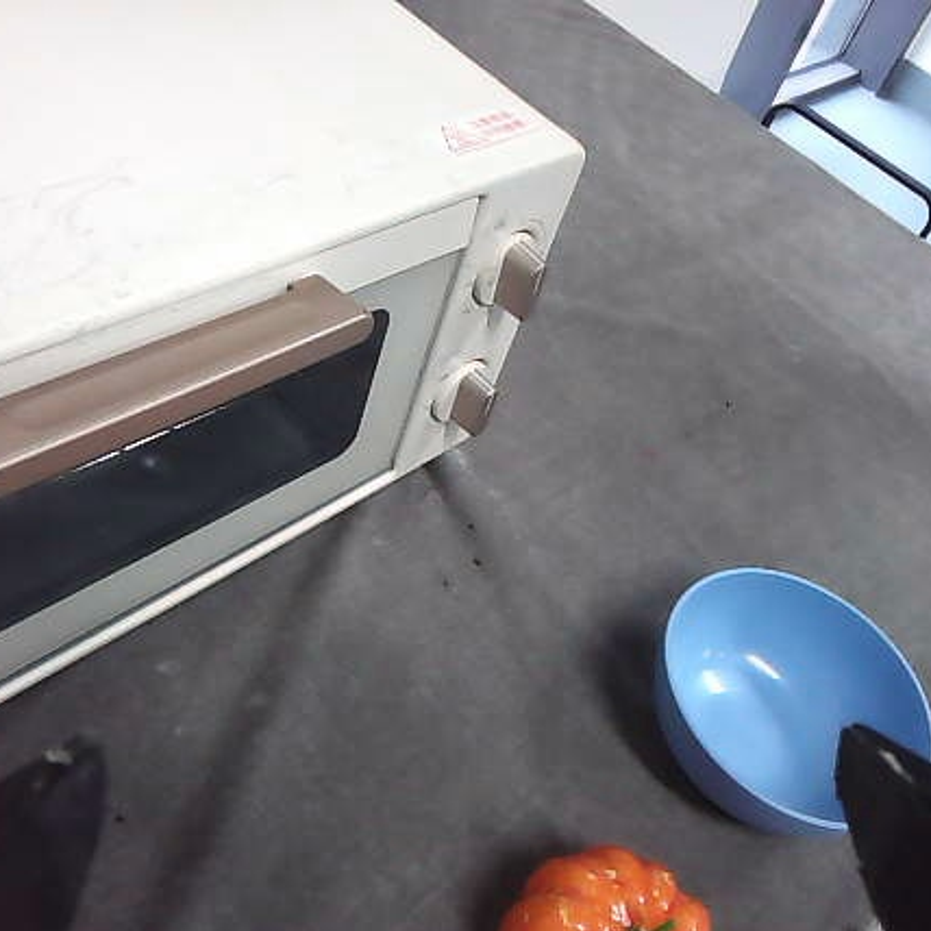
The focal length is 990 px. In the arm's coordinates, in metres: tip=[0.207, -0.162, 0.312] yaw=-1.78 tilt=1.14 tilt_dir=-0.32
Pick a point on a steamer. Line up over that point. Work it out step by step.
Steamer: at (109, 305)
Going straight down, the gripper lands: below the picture
Offset right in the picture ≈ -0.090 m
Offset up in the picture ≈ 0.173 m
Picture right, in the arm's axes = (cos(yaw), sin(yaw)) = (cos(-1.78), sin(-1.78)) = (-0.208, -0.978)
Picture up, in the arm's axes = (-sin(yaw), cos(yaw)) = (0.978, -0.208)
Move = offset right · picture right + offset up · picture up = -0.090 · (-0.208, -0.978) + 0.173 · (0.978, -0.208) = (0.188, 0.052) m
New position = tip + move = (0.207, -0.162) + (0.188, 0.052) = (0.395, -0.110) m
Length of the move = √(0.188² + 0.052²) = 0.195 m
Lined up before moving (within 0.02 m)? 0.195 ≥ 0.02, so no
